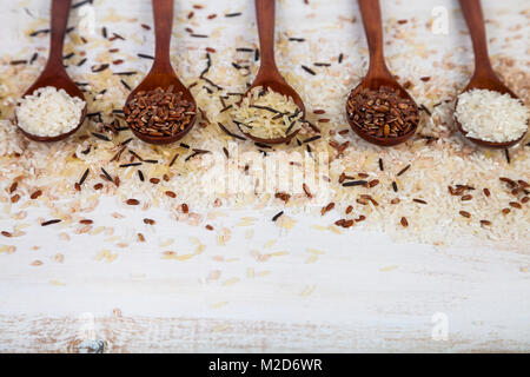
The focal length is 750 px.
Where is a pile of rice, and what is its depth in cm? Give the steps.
Location: (48, 112)
Endpoints: (17, 114), (84, 107)
Apparent size = sqrt((84 - 17)^2 + (114 - 107)^2) = 67 px
Actual size: about 3.7 cm
Distance from the camera = focal length * actual size / apparent size = 750 * 3.7 / 67 = 41.4 cm
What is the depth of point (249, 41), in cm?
44.5
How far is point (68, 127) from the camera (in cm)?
40.9
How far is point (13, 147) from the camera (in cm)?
41.2
